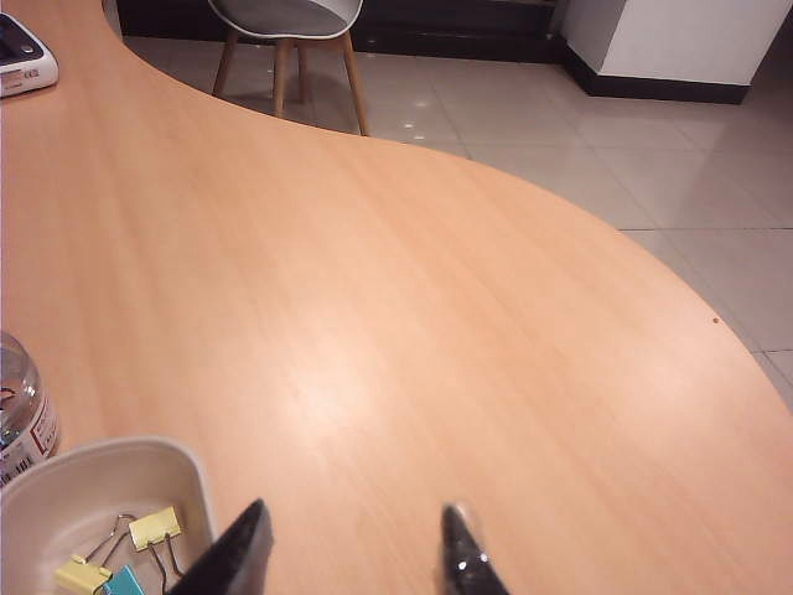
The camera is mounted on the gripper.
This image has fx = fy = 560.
Operator: In a list sorted by decreasing x-coordinate, would an object exactly at the image centre come before or after the yellow clip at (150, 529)? Format: JSON
Robot: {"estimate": "before"}
Operator: If the yellow clip is nudged a bit to the right in the camera view, does the horizontal gap between it and the jar shrink? Format: JSON
Robot: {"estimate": "no"}
Operator: Swiping the jar away from the gripper: left or right, from the camera's view? Format: JSON
Robot: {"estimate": "left"}
